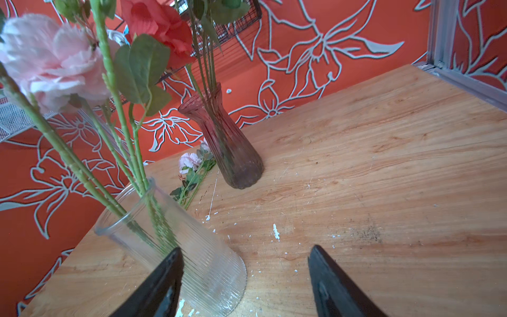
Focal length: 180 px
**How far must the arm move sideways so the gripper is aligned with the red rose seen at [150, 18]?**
left: 3.7 inches

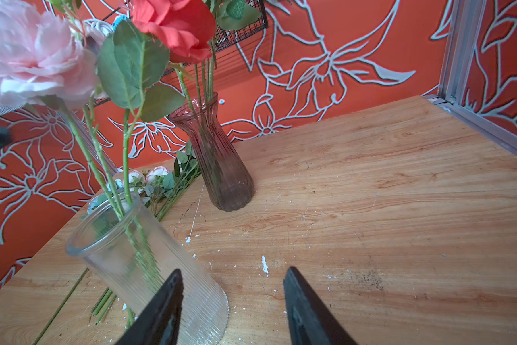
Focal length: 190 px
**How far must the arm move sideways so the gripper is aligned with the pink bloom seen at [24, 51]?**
left: 5.1 inches

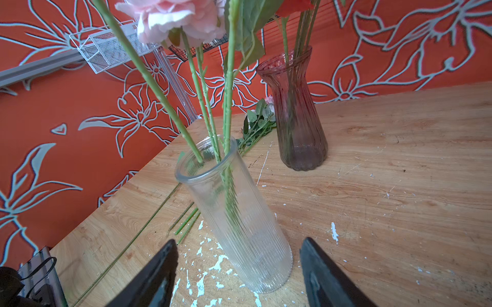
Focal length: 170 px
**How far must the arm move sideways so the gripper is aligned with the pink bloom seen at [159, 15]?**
left: 2.0 inches

